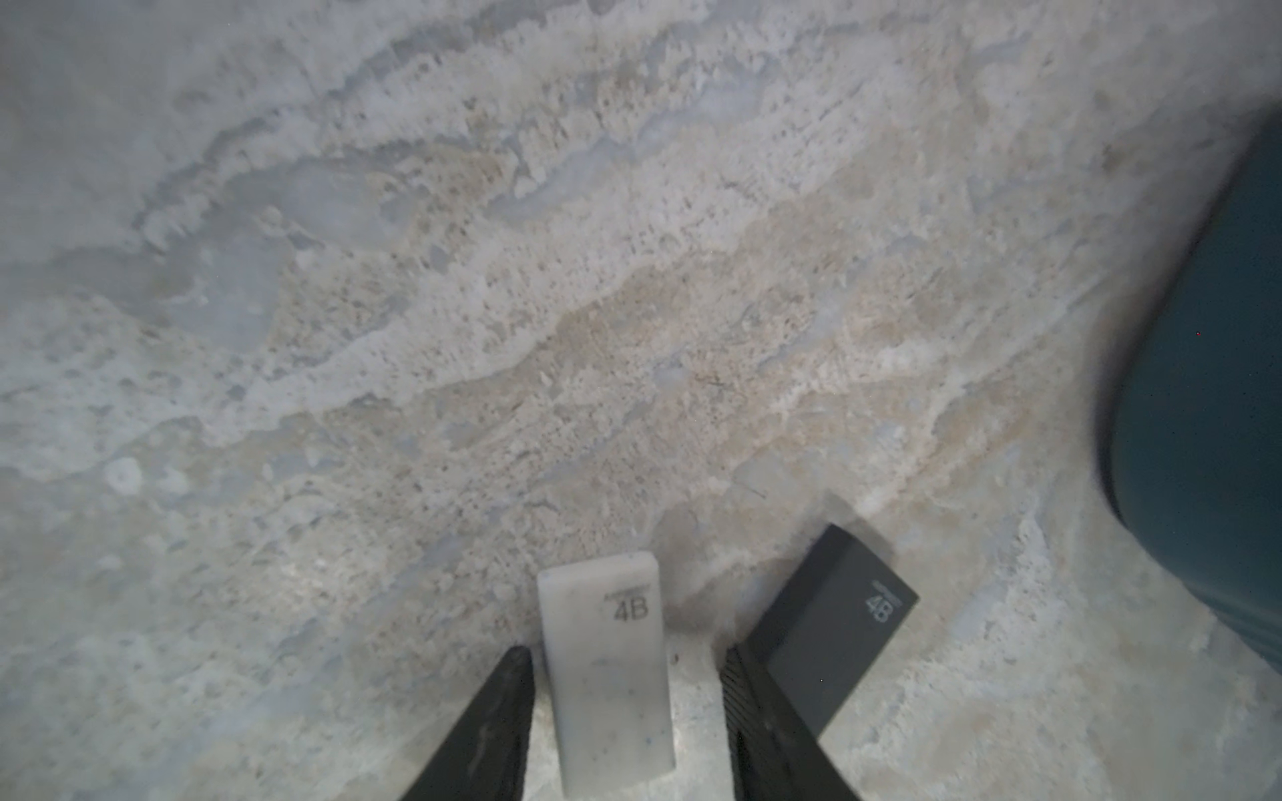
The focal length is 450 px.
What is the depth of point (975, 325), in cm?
11.1
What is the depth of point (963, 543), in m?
0.117
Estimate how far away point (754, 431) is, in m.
0.103
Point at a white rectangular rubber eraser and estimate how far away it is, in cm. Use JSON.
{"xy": [598, 599], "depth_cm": 8.9}
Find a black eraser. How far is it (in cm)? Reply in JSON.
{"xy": [834, 615], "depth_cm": 10.0}
